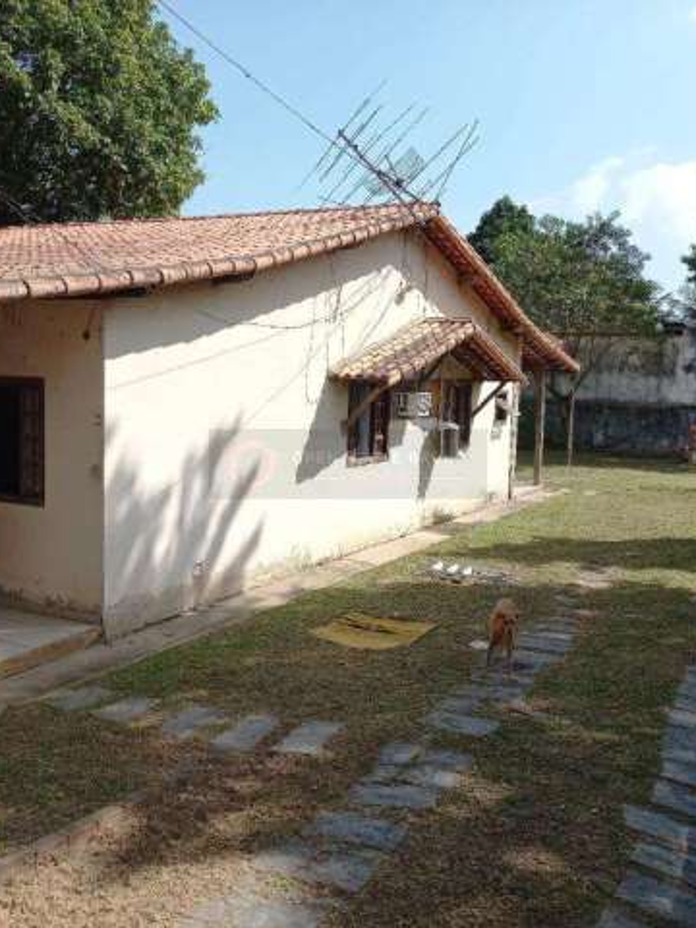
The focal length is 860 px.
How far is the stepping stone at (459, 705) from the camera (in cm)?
629.3
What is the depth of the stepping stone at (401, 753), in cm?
545.3
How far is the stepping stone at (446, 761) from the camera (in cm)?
535.5
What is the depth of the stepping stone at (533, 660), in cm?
741.0
